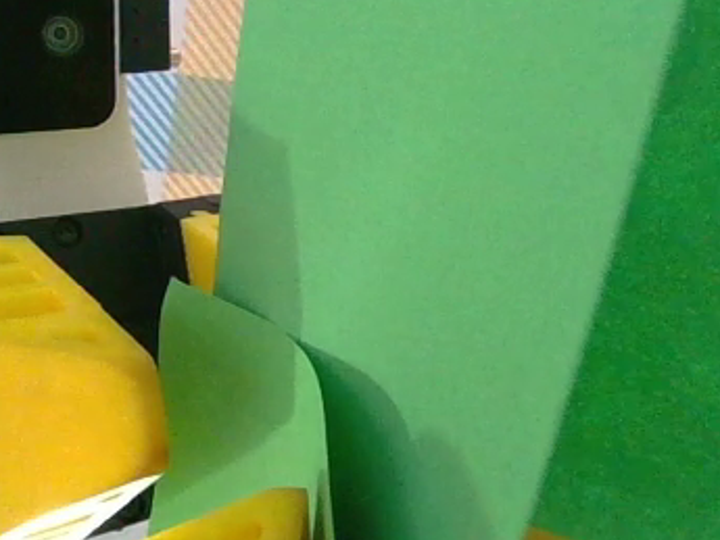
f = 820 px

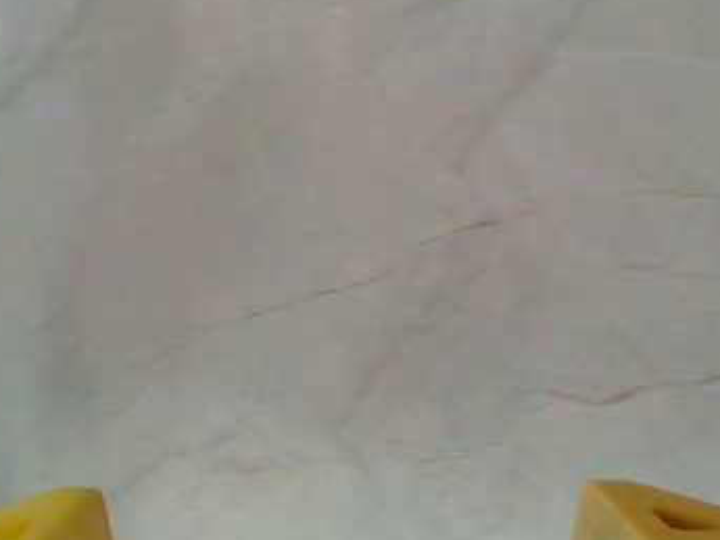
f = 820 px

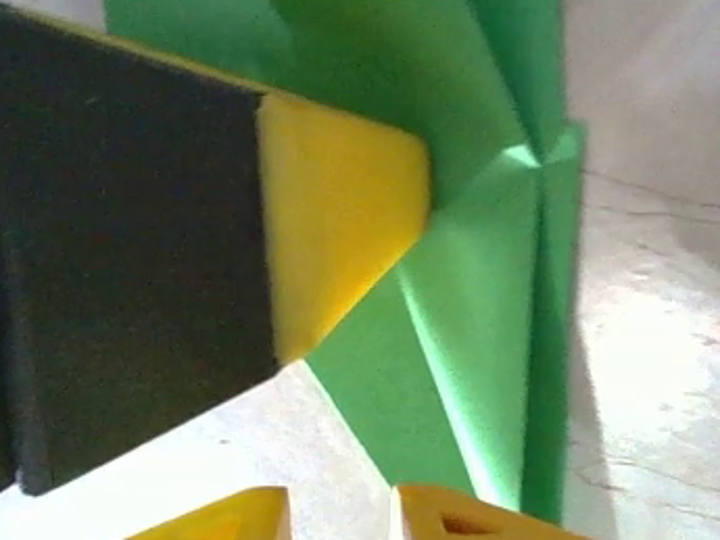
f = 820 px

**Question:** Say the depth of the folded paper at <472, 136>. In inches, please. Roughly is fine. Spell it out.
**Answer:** five inches

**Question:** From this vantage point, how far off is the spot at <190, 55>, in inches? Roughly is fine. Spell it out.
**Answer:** six inches

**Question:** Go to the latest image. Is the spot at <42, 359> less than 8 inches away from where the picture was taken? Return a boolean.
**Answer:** true

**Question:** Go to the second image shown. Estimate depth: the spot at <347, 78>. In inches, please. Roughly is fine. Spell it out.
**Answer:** ten inches

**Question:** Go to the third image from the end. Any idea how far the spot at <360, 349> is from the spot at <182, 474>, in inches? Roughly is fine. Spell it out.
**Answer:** two inches

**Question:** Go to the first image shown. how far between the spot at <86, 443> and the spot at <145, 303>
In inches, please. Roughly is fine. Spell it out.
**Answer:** three inches

